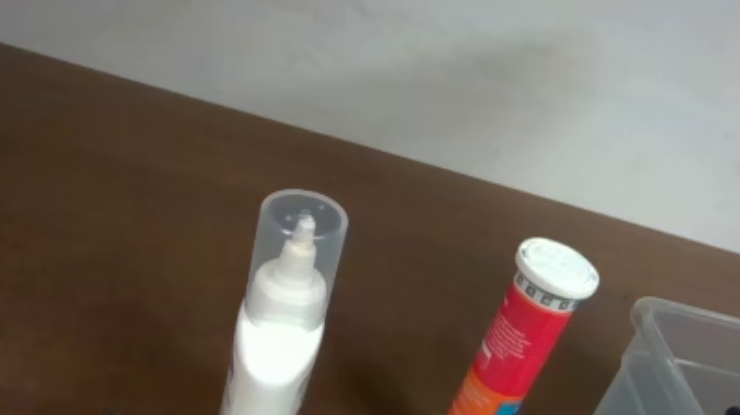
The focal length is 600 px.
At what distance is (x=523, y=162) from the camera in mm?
627

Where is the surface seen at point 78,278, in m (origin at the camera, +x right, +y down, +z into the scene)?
(-0.163, 0.041, 0.355)

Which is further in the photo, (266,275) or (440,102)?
(440,102)

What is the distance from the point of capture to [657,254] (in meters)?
0.597

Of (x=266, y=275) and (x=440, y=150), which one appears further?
(x=440, y=150)

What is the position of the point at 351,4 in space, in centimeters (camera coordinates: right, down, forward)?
(-1.5, -18.7, 56.5)

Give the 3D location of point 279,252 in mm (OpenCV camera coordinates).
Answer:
(-30, 15, 205)

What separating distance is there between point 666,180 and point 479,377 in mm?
472

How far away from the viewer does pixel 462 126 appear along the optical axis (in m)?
0.613

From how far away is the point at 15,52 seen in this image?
0.582m

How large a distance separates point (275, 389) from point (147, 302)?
174mm

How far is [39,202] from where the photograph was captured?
0.405 m

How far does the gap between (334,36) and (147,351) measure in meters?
0.359

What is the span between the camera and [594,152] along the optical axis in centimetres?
61.9

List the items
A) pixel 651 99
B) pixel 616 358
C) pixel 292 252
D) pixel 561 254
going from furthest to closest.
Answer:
pixel 651 99, pixel 616 358, pixel 561 254, pixel 292 252

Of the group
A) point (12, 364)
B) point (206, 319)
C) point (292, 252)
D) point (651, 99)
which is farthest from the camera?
point (651, 99)

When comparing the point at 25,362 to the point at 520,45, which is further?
the point at 520,45

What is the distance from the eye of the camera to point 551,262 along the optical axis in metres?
0.234

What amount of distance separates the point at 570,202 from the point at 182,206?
40.7 cm

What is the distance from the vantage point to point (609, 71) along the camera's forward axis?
22.81 inches

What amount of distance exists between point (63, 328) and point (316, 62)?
13.91 inches

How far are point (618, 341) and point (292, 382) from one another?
0.324 m

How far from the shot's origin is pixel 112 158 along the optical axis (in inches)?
18.72
